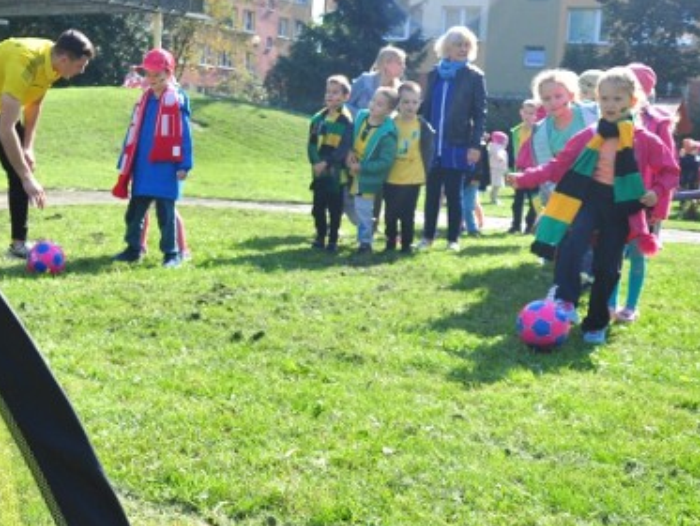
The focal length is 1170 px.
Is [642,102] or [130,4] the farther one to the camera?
[130,4]

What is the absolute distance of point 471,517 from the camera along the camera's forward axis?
4.03 meters

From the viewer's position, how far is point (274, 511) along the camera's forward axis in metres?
3.96

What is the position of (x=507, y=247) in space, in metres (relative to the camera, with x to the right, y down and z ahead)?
(1.68, -0.17, 13.04)

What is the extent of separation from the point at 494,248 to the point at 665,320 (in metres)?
4.24

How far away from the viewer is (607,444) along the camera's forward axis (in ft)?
16.9

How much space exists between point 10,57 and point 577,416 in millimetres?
5421

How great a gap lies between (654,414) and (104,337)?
9.82ft

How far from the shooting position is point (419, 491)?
4.28 metres

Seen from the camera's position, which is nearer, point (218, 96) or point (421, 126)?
point (421, 126)

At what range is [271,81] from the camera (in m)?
52.3

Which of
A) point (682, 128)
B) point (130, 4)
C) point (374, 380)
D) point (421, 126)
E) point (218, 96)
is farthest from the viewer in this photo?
point (218, 96)

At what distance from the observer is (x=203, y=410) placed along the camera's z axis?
17.0ft

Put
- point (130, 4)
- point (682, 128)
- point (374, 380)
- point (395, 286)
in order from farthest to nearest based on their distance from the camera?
point (682, 128)
point (130, 4)
point (395, 286)
point (374, 380)

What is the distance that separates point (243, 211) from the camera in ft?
53.9

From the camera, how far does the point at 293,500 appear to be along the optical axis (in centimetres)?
407

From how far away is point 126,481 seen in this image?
4124 millimetres

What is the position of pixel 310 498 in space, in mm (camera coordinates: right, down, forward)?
(-139, 824, 4092)

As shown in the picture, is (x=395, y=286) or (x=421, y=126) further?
(x=421, y=126)

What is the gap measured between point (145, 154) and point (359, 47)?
41810 millimetres

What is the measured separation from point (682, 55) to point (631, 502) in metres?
47.8

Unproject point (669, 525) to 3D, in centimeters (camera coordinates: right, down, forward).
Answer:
(107, 89, 414)

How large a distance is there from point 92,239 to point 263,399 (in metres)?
6.52
